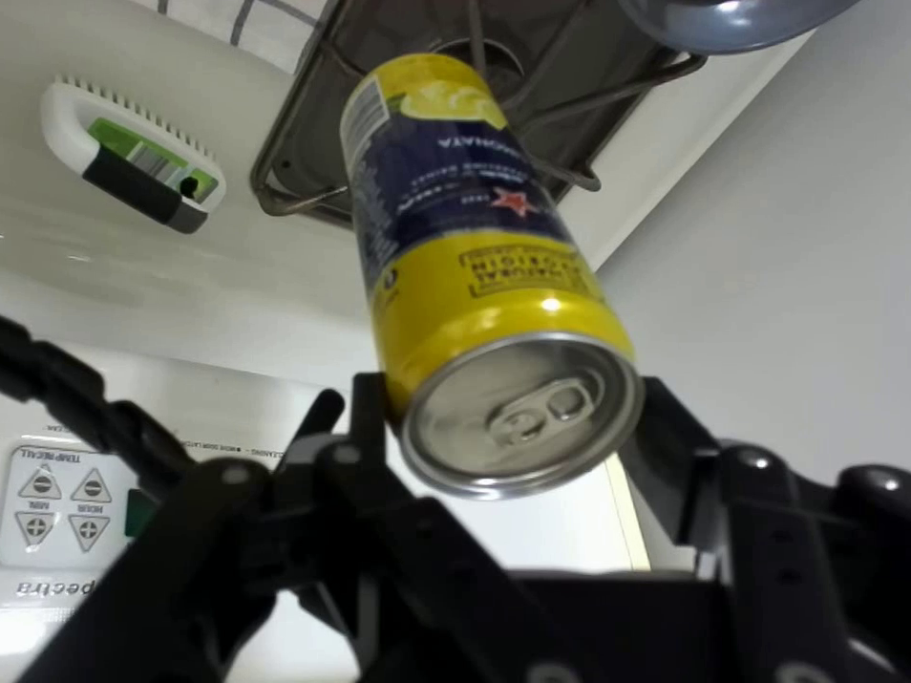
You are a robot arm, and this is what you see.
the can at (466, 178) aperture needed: 1.9 in
